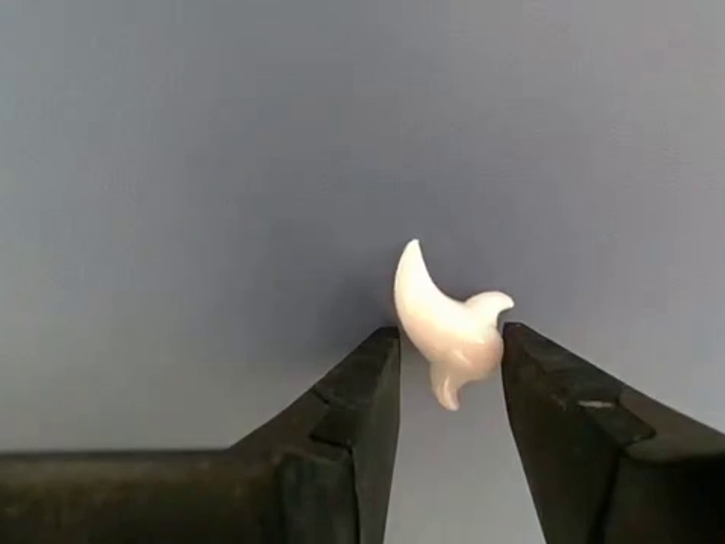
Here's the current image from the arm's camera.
the white ghost near (446, 321) depth (from camera) - 3.9 in
point (15, 438) depth from viewpoint - 4.1 in
point (376, 284) camera distance - 3.9 in
camera depth of point (405, 171) - 3.5 in
camera-to-point (707, 191) distance - 3.8 in
distance between the white ghost near (446, 321) and point (376, 284) - 0.6 in
point (381, 354) range from camera - 3.5 in
